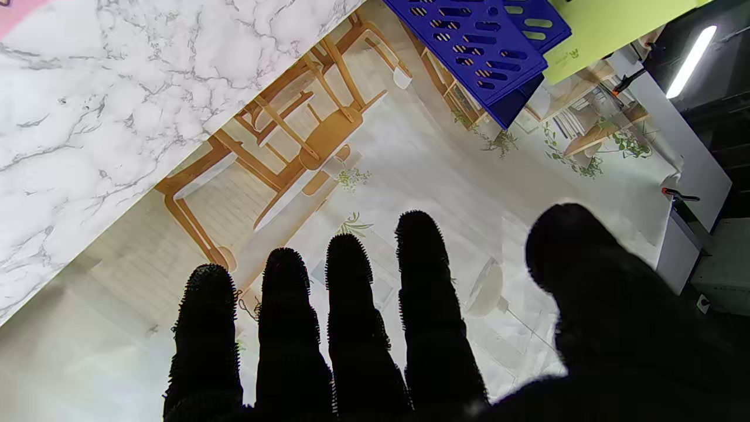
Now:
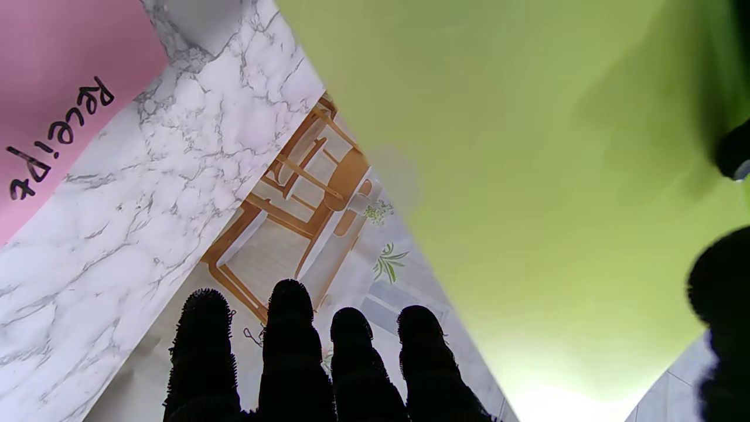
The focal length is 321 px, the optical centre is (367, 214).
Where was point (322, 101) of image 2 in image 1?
[315, 51]
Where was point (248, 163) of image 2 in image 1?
[222, 95]
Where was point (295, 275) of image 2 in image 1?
[255, 225]
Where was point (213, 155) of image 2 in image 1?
[182, 73]
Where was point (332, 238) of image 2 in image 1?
[299, 196]
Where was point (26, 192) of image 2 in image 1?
out of view
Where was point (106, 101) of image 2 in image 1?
out of view
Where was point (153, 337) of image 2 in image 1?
[92, 258]
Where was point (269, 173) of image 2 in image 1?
[247, 115]
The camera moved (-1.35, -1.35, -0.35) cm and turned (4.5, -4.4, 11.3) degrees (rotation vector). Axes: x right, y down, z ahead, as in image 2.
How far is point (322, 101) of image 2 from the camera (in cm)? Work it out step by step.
Match in image 1: (315, 51)
Lens distortion: small
Without the rotation = (315, 51) rotated by (-4.5, 4.4, -11.3) degrees = (314, 93)
Parallax in x = 314 − 322 = -8 px, too small to triangulate
Depth ≈ 65.6 cm
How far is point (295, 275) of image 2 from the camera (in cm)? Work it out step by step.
Match in image 1: (255, 225)
Lens distortion: small
Without the rotation = (255, 225) rotated by (-4.5, 4.4, -11.3) degrees = (288, 269)
Parallax in x = 288 − 295 = -7 px, too small to triangulate
Depth ≈ 57.0 cm
